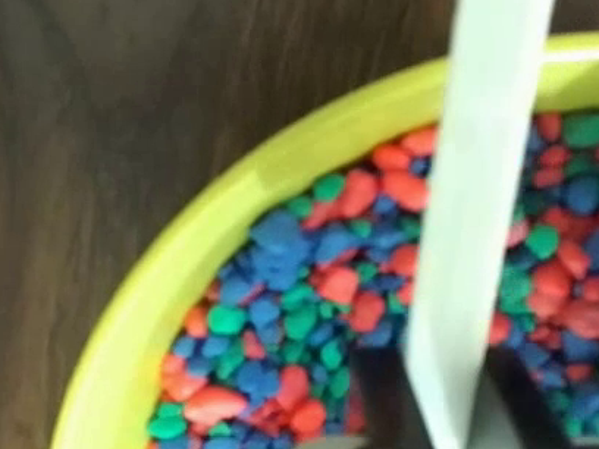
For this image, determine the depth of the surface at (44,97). approx. 22.7 centimetres
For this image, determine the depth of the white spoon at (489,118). approx. 14.2 centimetres
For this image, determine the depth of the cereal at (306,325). approx. 20.0 centimetres
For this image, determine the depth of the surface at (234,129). approx. 22.8 centimetres
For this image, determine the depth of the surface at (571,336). approx. 19.6 centimetres
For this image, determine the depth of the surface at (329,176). approx. 18.0 centimetres
